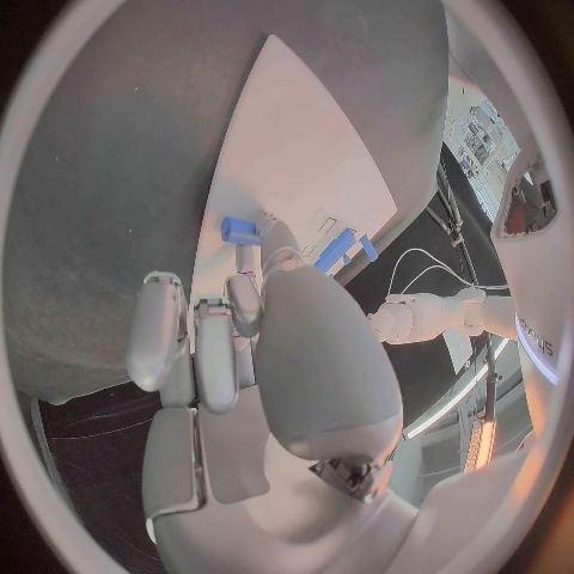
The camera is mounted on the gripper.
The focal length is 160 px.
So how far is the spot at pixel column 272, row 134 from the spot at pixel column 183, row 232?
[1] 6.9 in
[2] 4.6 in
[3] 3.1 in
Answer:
[3] 3.1 in
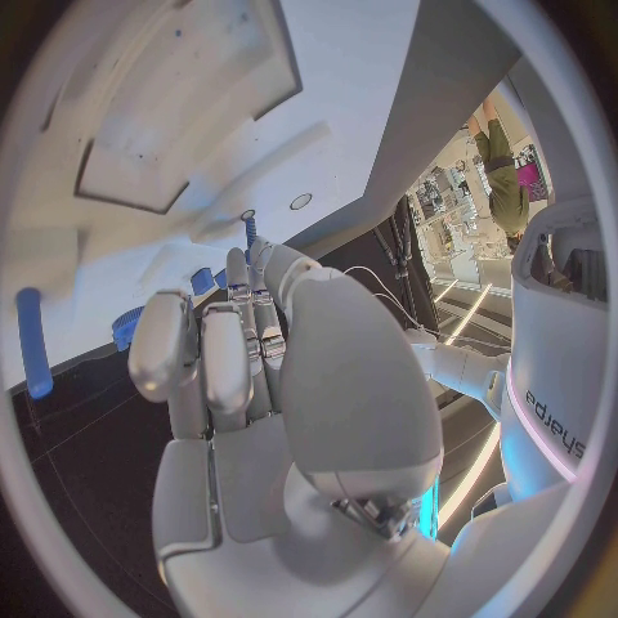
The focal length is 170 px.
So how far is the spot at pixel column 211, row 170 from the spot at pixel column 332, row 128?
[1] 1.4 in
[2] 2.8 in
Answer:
[2] 2.8 in
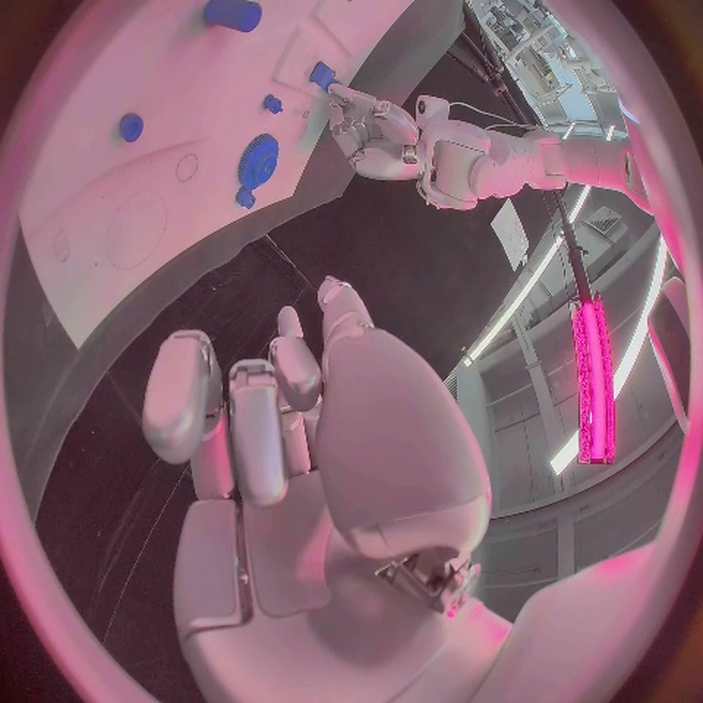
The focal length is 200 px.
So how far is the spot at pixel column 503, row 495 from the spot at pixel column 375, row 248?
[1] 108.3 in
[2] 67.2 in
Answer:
[1] 108.3 in
